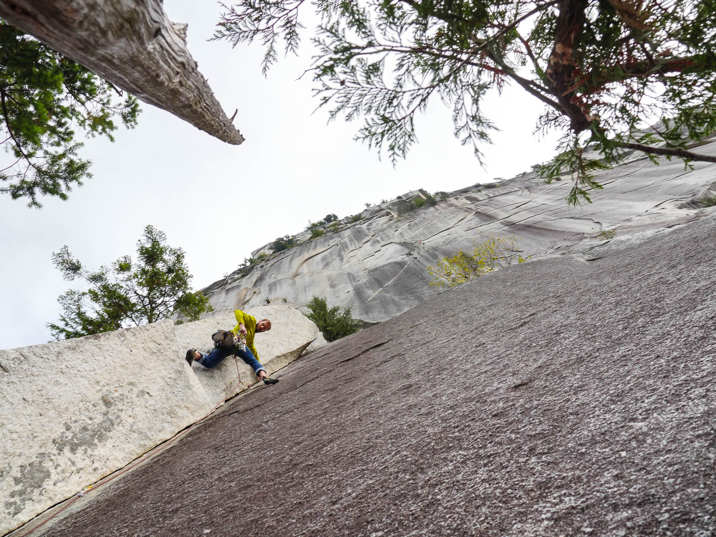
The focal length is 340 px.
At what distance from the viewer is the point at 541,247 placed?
1744 centimetres

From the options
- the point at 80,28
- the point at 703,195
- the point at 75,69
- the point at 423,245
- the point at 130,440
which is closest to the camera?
the point at 80,28

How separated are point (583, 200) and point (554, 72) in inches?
823

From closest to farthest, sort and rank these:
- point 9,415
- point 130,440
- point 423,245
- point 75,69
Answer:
1. point 9,415
2. point 130,440
3. point 75,69
4. point 423,245

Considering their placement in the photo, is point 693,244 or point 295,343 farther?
point 295,343

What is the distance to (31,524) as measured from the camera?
7.88 feet

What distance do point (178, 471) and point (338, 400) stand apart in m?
1.18

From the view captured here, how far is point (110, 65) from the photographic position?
4.53ft

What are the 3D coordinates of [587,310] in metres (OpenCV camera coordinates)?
(1.70, 0.31, 2.50)

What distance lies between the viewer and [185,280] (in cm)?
1477

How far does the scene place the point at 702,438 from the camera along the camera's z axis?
37.1 inches

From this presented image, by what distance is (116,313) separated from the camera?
44.2ft

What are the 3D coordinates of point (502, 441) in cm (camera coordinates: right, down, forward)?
(56, 67, 131)

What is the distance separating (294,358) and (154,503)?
5.41 meters

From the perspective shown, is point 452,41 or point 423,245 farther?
point 423,245

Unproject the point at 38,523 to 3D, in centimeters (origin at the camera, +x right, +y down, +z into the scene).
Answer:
(-224, 179, 237)

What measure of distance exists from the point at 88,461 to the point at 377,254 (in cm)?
2095

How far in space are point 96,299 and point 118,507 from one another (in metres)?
14.7

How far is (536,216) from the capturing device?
20781 mm

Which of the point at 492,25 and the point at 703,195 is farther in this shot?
the point at 703,195

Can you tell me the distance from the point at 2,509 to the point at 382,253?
839 inches

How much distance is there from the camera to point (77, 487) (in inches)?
110

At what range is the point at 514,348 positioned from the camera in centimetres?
229
